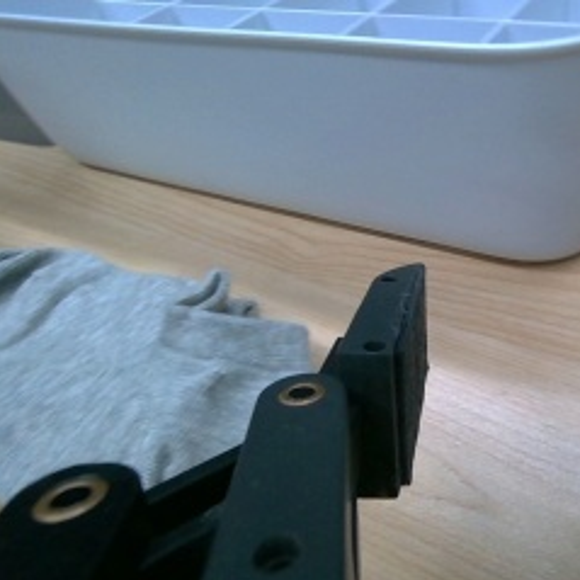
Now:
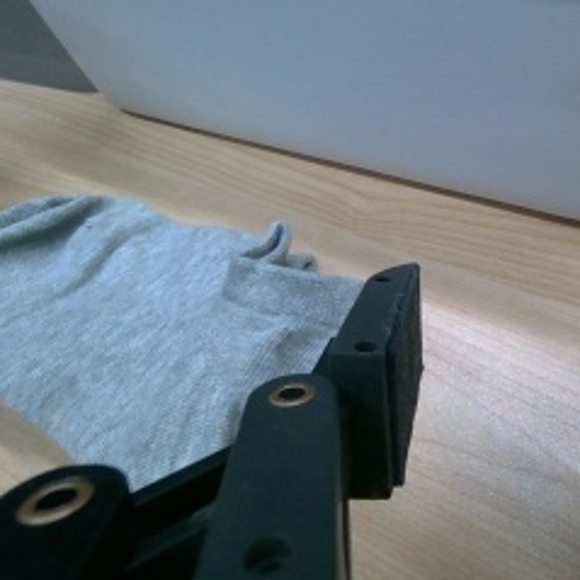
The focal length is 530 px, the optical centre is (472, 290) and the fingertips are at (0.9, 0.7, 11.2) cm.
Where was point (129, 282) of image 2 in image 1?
[73, 331]
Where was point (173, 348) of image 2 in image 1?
[111, 394]
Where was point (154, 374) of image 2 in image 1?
[90, 421]
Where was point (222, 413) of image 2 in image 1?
[150, 456]
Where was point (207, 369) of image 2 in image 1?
[141, 413]
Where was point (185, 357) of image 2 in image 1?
[121, 403]
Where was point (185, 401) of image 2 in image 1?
[118, 445]
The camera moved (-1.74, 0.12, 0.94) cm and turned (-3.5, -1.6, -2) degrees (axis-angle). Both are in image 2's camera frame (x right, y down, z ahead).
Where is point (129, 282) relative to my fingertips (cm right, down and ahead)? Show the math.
In image 1: (73, 331)
Lens distortion: small, but the parallax is too slight for a reliable depth
Depth by eye ≈ 17.0 cm
Right of the camera = (x − centre x) × depth ÷ focal length = (129 − 472) × 17.0 ÷ 530 = -11.0 cm
Down from the camera = (y − centre y) × depth ÷ focal length = (282 − 290) × 17.0 ÷ 530 = -0.3 cm
Offset = (right, down, depth) − fingertips = (-11.0, -0.3, 17.0) − (0.9, 0.7, 11.2) = (-11.9, -1.0, 5.8) cm
Between the fingers? no
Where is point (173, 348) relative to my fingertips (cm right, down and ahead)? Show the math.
In image 1: (111, 394)
Lens distortion: small
Without the rotation = (111, 394) rotated by (3.5, 1.6, 2) degrees = (133, 347)
Disparity in x = 133 − 173 = -40 px
Pixels from centre = 133 − 472 = -339 px
Depth = (focal length × move right − pixels from centre × move ahead) ÷ disparity = (530 × (-1.74) − (-339) × 0.94) ÷ (-40) = (-922.2 − (-318.66)) ÷ (-40) = -603.54 ÷ (-40) = 15.1 cm
Right of the camera = (x − centre x) × depth ÷ focal length = (173 − 472) × 15.1 ÷ 530 = -8.5 cm
Down from the camera = (y − centre y) × depth ÷ focal length = (348 − 290) × 15.1 ÷ 530 = 1.7 cm
Offset = (right, down, depth) − fingertips = (-8.5, 1.7, 15.1) − (0.9, 0.7, 11.2) = (-9.4, 1.0, 3.9) cm
Between the fingers? no
